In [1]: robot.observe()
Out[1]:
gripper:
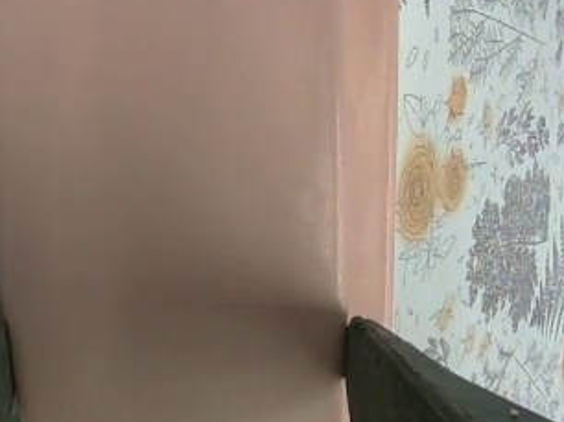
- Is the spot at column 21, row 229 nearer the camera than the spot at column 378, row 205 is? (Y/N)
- Y.
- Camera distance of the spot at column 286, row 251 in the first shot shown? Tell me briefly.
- The depth is 139 millimetres.
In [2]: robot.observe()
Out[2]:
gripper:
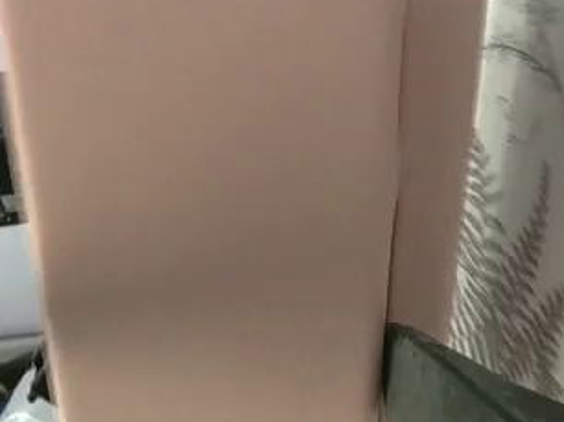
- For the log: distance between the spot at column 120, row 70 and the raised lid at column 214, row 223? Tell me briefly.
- Around 31 millimetres, point to point.
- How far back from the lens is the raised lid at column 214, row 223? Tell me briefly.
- I'd say 127 millimetres.
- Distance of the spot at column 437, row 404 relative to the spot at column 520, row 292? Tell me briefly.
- That's roughly 102 millimetres.
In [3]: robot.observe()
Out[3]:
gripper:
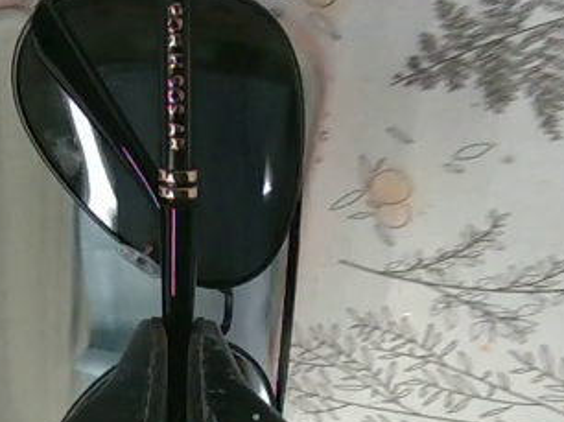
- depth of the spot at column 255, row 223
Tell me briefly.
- 138 millimetres.
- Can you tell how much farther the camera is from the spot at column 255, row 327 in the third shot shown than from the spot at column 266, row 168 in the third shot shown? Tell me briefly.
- 74 millimetres behind.
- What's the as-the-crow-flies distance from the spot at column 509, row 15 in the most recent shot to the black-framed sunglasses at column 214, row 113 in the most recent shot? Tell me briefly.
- Estimated: 82 millimetres.
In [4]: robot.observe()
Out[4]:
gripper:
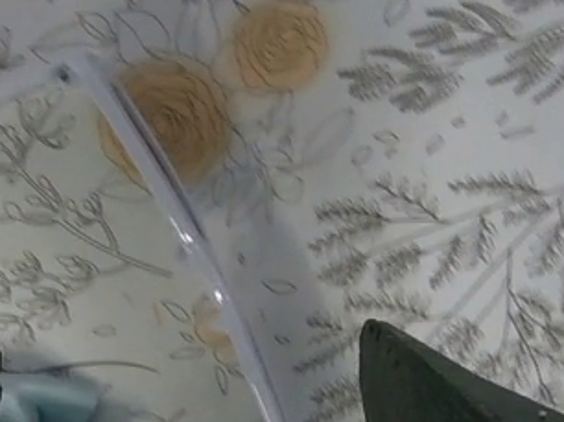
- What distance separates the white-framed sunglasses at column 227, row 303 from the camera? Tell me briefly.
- 227 millimetres.
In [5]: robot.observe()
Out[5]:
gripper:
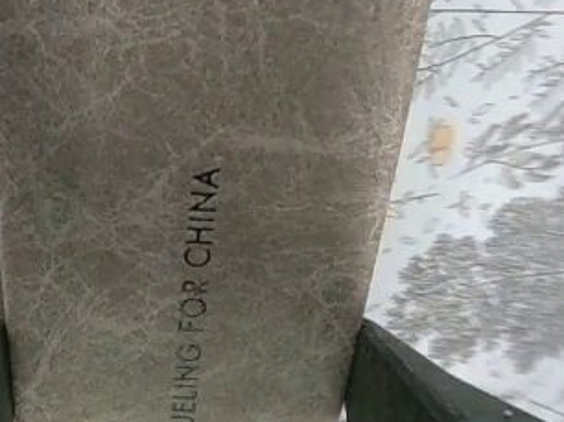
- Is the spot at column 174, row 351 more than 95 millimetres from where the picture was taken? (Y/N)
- Y.
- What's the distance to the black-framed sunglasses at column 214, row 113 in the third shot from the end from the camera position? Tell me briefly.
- Its depth is about 129 millimetres.
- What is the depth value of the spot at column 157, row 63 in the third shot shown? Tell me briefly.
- It's about 124 millimetres away.
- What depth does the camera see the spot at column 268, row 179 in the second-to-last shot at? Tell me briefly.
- About 221 millimetres.
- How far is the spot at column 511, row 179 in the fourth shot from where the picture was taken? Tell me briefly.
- It's roughly 226 millimetres from the lens.
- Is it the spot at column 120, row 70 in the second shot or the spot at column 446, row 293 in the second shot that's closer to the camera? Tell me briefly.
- Closer: the spot at column 120, row 70 in the second shot
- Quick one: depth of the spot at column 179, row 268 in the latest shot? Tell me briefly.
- Depth: 122 millimetres.
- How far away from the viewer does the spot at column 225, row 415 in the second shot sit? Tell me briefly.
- 141 millimetres or so.
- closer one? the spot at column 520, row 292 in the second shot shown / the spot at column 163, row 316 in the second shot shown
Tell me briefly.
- The closer one is the spot at column 163, row 316 in the second shot shown.
